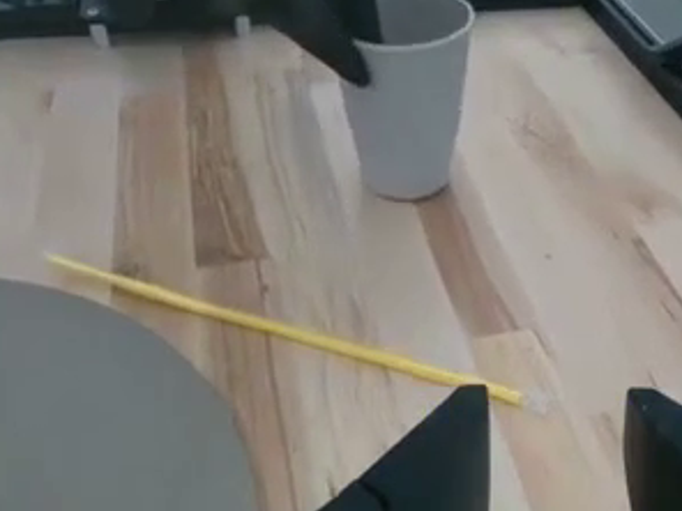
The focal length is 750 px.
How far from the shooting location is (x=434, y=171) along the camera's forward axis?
45.6 cm

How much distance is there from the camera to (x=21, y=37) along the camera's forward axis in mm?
630

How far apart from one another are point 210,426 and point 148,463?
0.029 meters

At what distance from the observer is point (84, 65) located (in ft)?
1.967

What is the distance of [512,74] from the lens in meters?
0.583

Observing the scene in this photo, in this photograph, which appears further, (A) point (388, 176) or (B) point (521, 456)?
(A) point (388, 176)

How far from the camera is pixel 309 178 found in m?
0.490

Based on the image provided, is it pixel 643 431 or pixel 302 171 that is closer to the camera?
pixel 643 431

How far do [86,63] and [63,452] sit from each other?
34.8cm

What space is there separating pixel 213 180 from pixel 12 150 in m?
0.130

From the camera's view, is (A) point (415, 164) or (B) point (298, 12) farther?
(A) point (415, 164)

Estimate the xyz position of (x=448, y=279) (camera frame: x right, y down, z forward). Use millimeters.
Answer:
(61, 14, 417)

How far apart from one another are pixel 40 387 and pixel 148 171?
171 millimetres

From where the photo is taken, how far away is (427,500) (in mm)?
69

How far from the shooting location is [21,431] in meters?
0.357

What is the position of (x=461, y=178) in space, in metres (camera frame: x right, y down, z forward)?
(0.080, -0.050, 0.485)

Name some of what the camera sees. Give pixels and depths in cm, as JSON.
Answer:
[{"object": "white paper cup", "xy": [411, 90], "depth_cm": 41.2}]

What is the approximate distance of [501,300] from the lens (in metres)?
0.402
